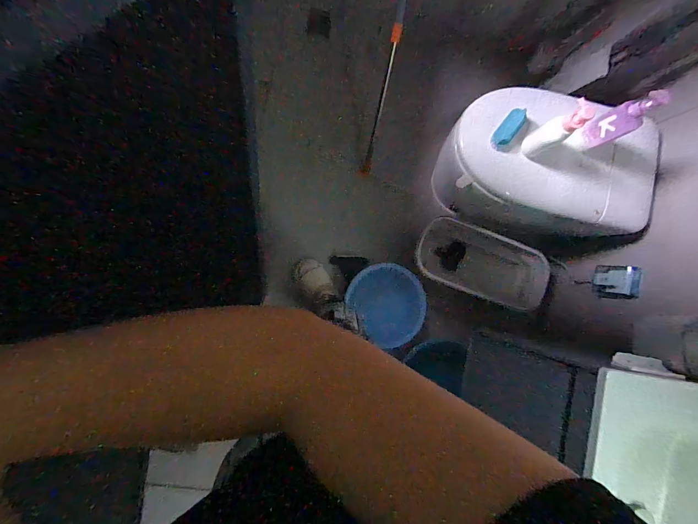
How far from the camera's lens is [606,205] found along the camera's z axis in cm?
106.8

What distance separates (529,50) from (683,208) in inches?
34.59

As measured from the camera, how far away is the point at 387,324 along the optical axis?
1302 mm

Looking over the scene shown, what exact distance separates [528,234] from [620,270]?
325 millimetres

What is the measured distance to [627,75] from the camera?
1.180 metres

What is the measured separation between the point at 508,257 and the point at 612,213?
1.297 ft

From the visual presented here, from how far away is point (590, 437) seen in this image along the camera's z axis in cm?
64.0

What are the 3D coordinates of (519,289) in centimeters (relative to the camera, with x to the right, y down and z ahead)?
(73.0, 11.6, 140.3)

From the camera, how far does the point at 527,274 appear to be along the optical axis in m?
1.378

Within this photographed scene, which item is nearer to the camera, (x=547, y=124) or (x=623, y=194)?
(x=547, y=124)

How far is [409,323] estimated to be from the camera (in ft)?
4.262

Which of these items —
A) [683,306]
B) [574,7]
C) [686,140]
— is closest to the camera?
[683,306]

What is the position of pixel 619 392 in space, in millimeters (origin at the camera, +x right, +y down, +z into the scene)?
(729, 351, 885)

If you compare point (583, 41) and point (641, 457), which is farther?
point (583, 41)

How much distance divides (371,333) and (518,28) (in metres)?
1.421

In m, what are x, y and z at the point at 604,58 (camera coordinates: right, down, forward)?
(0.920, -0.732, 1.183)

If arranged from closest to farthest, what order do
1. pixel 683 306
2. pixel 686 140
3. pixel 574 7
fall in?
1. pixel 683 306
2. pixel 686 140
3. pixel 574 7

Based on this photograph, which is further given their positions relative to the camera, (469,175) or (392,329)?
(392,329)

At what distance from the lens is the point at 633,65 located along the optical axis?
1.136 meters

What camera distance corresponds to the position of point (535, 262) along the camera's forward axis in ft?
4.423

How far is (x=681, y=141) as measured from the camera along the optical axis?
1074 millimetres

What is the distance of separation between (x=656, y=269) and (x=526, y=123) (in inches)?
25.73

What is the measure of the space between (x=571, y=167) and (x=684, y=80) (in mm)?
466
